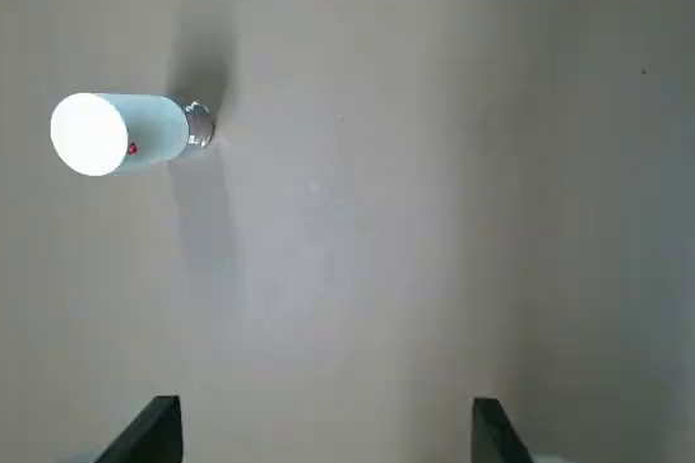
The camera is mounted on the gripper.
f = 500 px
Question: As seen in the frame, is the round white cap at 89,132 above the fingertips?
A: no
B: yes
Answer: B: yes

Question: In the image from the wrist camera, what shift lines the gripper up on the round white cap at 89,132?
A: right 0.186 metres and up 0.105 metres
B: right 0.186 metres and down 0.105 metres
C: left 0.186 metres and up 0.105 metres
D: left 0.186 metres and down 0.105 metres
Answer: C: left 0.186 metres and up 0.105 metres

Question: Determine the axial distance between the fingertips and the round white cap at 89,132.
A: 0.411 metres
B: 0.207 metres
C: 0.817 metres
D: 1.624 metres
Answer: B: 0.207 metres

